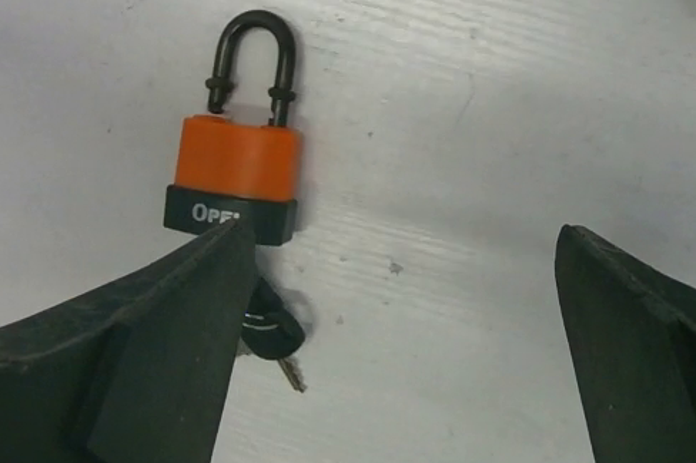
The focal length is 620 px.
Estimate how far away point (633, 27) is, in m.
0.217
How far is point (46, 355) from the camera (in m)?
0.068
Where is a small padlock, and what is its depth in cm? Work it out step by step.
Position in the image: (236, 163)
Endpoints: (193, 116), (298, 133)
Span in pixels = √((298 − 193)² + (133 − 116)²) = 106 px
Actual span ≈ 3.8 cm
Distance from the camera = focal length × actual span / span in pixels = 620 × 3.8 / 106 = 22.2 cm
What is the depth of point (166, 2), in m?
0.237
